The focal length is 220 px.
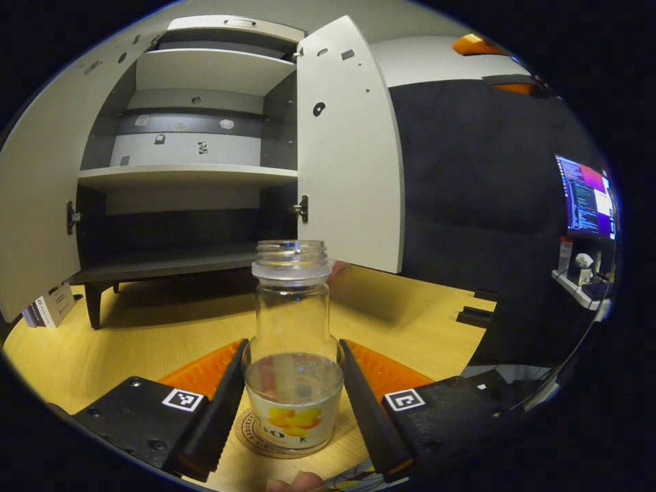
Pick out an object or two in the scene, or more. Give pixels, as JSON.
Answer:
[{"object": "coaster", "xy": [251, 436]}]

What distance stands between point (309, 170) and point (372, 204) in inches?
7.07

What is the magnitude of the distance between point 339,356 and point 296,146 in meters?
0.50

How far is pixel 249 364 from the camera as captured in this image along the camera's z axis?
3.79 inches

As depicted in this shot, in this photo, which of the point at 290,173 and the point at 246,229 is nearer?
the point at 290,173

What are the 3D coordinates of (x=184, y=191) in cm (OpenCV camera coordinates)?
(-37.8, -17.1, 47.9)

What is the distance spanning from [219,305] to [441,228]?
104.8 cm

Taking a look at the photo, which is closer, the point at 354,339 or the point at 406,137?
the point at 354,339

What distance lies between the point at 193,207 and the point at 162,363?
457 millimetres

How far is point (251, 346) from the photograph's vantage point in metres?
0.10

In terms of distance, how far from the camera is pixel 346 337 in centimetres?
34.4

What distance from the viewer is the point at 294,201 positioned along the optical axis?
478mm

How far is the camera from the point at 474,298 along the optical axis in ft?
1.54

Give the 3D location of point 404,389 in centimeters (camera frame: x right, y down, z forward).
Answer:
(4.1, 7.7, 8.0)

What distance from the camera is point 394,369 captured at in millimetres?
100

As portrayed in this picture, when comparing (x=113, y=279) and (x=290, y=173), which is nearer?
(x=113, y=279)

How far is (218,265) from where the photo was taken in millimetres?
374

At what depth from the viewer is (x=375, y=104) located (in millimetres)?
275
